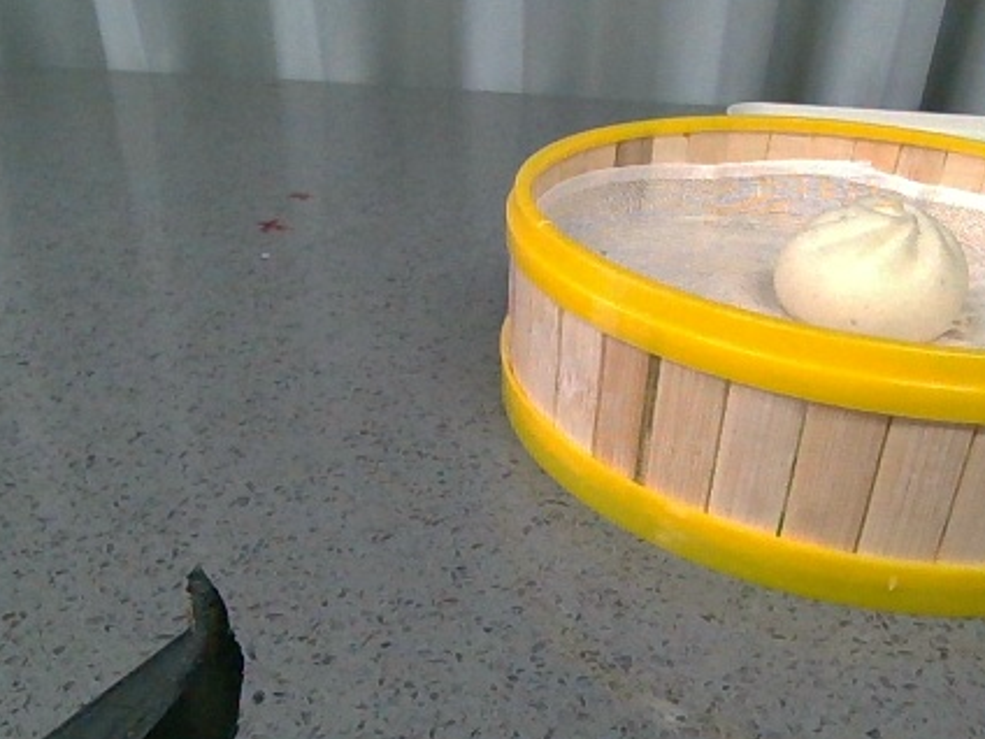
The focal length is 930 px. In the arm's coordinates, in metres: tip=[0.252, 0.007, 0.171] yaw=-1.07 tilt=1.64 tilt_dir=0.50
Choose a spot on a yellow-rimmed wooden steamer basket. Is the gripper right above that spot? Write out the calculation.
Yellow-rimmed wooden steamer basket: pixel (816, 463)
Where the gripper would land: below the image
Gap right in the image ≈ 0.056 m
Gap up in the image ≈ 0.104 m
Image right, in the arm's axes = (cos(yaw), sin(yaw)) = (cos(-1.07), sin(-1.07)) = (0.480, -0.877)
Image up, in the arm's axes = (-sin(yaw), cos(yaw)) = (0.877, 0.480)
Move = gap right × image right + gap up × image up = 0.056 × (0.480, -0.877) + 0.104 × (0.877, 0.480) = (0.118, 0.001) m
New position = tip + move = (0.252, 0.007) + (0.118, 0.001) = (0.370, 0.008) m
Length of the move = √(0.118² + 0.001²) = 0.118 m
Lined up (within 0.02 m)? 0.118 ≥ 0.02, so no
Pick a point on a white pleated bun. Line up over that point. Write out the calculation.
White pleated bun: pixel (872, 270)
Where the gripper would land: below the image
Gap right in the image ≈ 0.091 m
Gap up in the image ≈ 0.185 m
Image right, in the arm's axes = (cos(yaw), sin(yaw)) = (cos(-1.07), sin(-1.07)) = (0.480, -0.877)
Image up, in the arm's axes = (-sin(yaw), cos(yaw)) = (0.877, 0.480)
Move = gap right × image right + gap up × image up = 0.091 × (0.480, -0.877) + 0.185 × (0.877, 0.480) = (0.206, 0.009) m
New position = tip + move = (0.252, 0.007) + (0.206, 0.009) = (0.458, 0.016) m
Length of the move = √(0.206² + 0.009²) = 0.206 m
Lined up to begin with (within 0.02 m)? 0.206 ≥ 0.02, so no
